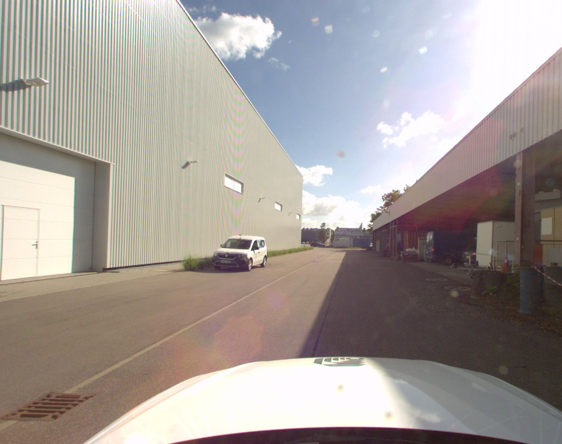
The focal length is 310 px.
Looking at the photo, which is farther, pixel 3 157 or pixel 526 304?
pixel 3 157

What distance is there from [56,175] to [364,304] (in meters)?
11.8

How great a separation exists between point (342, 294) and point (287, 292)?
183cm

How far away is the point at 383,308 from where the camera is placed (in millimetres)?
6710

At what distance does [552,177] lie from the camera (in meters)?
13.4

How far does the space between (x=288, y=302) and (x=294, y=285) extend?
10.2ft

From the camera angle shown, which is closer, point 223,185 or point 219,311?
point 219,311

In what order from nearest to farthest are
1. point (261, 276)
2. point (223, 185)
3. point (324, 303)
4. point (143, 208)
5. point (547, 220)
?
point (324, 303) → point (547, 220) → point (261, 276) → point (143, 208) → point (223, 185)

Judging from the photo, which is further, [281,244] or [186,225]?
[281,244]

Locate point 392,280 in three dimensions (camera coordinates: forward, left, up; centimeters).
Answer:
(1158, -447, -230)

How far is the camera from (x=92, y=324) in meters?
6.29

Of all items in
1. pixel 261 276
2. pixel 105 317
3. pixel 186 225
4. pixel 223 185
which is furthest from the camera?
pixel 223 185

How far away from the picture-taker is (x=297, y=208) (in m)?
56.9

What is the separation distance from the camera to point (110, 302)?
8055 millimetres

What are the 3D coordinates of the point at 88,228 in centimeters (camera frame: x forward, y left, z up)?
(1393, 750, -32)

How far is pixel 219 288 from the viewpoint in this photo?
10504mm

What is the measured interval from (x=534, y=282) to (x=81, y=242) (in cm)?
1524

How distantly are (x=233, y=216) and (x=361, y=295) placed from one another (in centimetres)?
1971

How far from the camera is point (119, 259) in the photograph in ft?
47.7

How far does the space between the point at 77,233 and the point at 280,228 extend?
31454mm

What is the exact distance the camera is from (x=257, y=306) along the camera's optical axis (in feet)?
25.5

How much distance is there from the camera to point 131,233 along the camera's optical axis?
1531 centimetres

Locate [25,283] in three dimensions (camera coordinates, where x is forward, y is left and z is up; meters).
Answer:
(10.62, 7.46, -1.85)
